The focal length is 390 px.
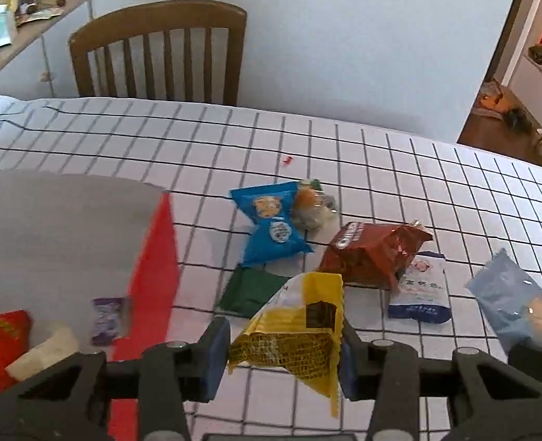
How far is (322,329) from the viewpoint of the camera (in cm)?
12.6

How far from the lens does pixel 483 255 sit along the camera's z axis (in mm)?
410

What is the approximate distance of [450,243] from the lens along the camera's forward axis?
1.374ft

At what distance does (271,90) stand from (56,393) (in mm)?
1223

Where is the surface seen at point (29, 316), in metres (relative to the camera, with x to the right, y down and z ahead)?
(-0.216, 0.084, 0.294)

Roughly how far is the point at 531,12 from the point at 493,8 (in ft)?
6.192

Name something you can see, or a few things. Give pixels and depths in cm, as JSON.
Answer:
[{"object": "box", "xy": [150, 271], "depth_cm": 25.4}]

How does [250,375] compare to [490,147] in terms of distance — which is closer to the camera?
[250,375]

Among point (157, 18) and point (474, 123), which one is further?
point (474, 123)

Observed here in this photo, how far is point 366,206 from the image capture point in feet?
1.453

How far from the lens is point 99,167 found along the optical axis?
44.5cm

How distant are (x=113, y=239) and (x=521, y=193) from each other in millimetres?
550

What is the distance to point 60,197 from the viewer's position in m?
0.293

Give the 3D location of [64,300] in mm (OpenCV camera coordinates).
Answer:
(-190, 72, 317)

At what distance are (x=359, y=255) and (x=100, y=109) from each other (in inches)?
17.17

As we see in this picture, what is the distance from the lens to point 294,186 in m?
0.397

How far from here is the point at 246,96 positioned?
1227 millimetres
